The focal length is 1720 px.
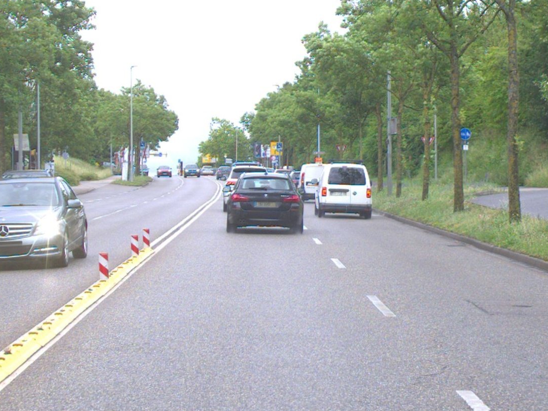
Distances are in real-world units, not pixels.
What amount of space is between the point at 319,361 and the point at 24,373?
2.44 metres

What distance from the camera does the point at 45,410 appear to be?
1073 cm

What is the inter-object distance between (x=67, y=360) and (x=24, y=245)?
44.4 feet

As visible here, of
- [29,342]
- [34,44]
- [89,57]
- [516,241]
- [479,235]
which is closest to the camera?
[29,342]

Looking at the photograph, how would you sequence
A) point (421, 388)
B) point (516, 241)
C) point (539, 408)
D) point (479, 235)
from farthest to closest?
point (479, 235), point (516, 241), point (421, 388), point (539, 408)

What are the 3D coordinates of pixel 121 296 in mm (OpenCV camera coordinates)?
(-1823, 1076, 20537)

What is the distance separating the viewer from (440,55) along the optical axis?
5637 centimetres

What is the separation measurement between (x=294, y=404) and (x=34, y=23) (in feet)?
151

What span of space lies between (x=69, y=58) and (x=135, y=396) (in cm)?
4767

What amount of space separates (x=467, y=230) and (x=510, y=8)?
23.4 ft

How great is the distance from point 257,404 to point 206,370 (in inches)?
69.3

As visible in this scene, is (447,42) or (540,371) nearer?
(540,371)

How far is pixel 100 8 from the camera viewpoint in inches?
2631

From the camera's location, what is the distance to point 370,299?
20216mm

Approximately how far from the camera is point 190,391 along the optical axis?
38.9 feet

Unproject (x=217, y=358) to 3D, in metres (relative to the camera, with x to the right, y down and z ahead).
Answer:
(-0.46, 1.22, 13.89)

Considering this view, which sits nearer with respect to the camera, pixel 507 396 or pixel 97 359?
pixel 507 396

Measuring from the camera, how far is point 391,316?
717 inches

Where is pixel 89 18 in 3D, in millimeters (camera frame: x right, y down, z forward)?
(-7090, -7142, 66195)

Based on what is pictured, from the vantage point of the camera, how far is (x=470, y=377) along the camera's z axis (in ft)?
42.4

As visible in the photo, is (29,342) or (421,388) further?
(29,342)

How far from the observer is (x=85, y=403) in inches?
440

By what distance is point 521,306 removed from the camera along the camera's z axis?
767 inches
